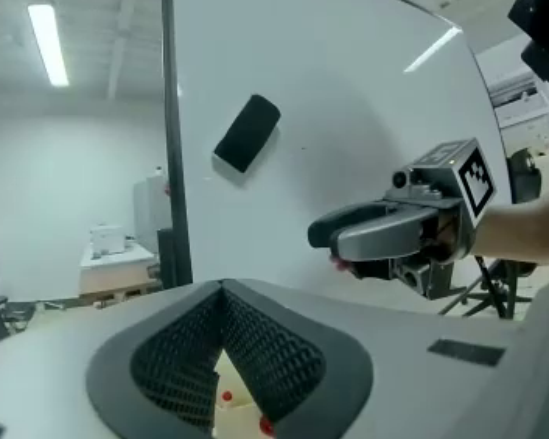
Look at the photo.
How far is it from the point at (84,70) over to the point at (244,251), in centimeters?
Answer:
317.1 centimeters.
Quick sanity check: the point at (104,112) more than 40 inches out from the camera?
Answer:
Yes.
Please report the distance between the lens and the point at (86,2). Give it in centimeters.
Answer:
98.5 centimeters.
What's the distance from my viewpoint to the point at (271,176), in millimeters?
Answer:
346 millimeters.
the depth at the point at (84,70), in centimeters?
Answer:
182.7 centimeters.
